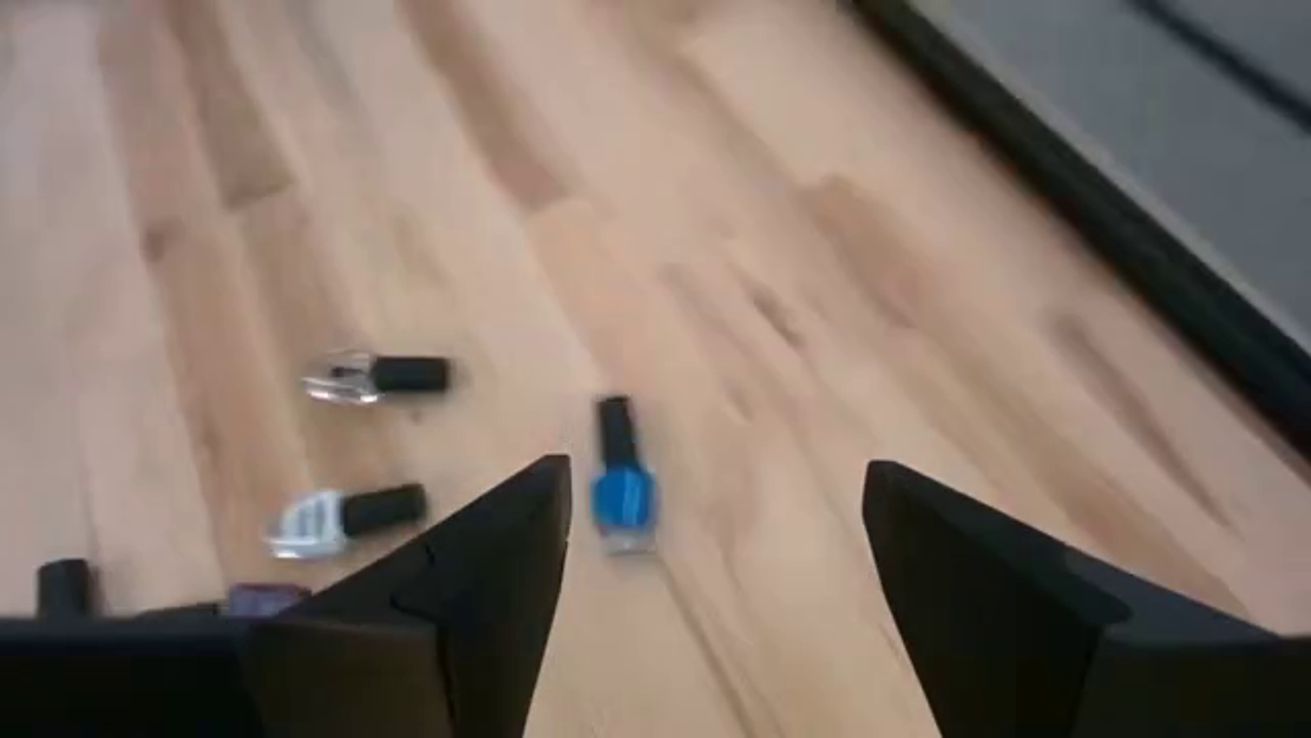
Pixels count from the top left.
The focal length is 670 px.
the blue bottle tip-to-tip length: 6.5 cm.
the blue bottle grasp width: 2.0 cm.
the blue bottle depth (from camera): 25.6 cm.
